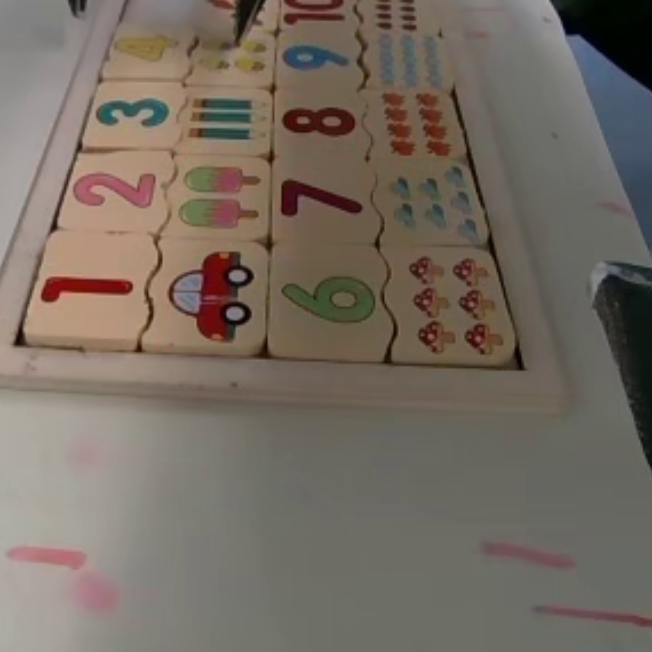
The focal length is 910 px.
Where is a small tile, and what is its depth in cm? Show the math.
Location: (207, 291)
Opposite edges: (151, 294), (266, 299)
Apparent span = √((266 − 151)² + (299 − 294)²) = 115 px
Real span ≈ 2.8 cm
Distance = focal length × real span / apparent span = 910 × 2.8 / 115 = 22.2 cm
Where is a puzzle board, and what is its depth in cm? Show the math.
Location: (268, 216)
Opposite edges: (34, 181), (510, 201)
Apparent span = √((510 − 34)² + (201 − 181)²) = 476 px
Real span ≈ 13.2 cm
Distance = focal length × real span / apparent span = 910 × 13.2 / 476 = 25.2 cm
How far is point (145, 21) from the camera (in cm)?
32.2
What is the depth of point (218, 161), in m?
0.258
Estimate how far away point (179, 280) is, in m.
0.222
